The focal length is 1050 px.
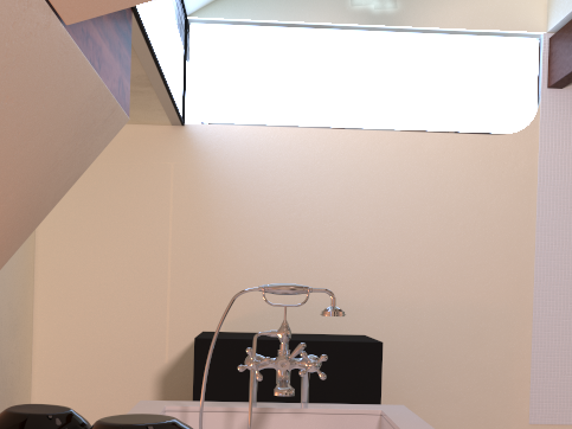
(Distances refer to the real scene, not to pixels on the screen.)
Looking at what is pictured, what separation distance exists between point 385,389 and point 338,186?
1.18 meters

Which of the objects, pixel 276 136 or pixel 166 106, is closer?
pixel 166 106

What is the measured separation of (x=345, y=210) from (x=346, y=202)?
47 mm

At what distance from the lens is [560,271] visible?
598 centimetres

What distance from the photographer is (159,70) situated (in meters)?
4.53

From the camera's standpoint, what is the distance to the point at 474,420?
5920mm

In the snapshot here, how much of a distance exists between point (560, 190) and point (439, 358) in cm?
119

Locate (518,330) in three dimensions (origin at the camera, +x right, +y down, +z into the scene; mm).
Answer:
(1335, 662, 5957)

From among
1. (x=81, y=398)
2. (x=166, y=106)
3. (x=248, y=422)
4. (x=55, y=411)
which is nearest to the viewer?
(x=55, y=411)

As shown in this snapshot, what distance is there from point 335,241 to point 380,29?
124cm

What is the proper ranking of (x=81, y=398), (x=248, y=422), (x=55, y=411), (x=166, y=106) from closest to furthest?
(x=55, y=411), (x=248, y=422), (x=166, y=106), (x=81, y=398)

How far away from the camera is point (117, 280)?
19.4ft

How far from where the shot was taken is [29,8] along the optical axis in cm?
210

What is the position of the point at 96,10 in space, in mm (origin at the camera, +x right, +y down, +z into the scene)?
(-411, -441, 2354)

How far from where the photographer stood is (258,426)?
118 inches

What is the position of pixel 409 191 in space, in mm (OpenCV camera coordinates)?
(704, -129, 6001)

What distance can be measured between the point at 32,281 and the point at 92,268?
334 mm

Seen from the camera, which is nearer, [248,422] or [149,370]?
[248,422]

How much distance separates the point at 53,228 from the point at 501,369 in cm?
266

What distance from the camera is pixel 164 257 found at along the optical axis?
19.4 ft

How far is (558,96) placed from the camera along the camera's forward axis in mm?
6084

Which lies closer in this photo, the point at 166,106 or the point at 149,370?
the point at 166,106

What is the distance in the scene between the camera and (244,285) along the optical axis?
233 inches
